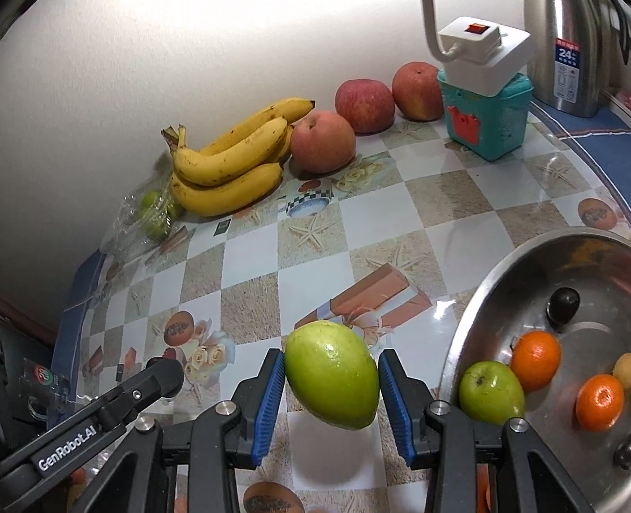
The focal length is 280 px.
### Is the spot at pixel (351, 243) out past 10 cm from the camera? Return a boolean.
True

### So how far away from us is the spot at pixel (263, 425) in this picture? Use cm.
Approx. 7.1 cm.

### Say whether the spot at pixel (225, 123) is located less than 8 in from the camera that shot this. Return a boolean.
False

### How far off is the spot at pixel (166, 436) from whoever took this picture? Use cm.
Approx. 6.1 cm.

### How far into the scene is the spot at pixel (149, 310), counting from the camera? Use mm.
Approx. 309 mm.

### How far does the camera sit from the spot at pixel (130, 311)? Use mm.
Approx. 329 mm.

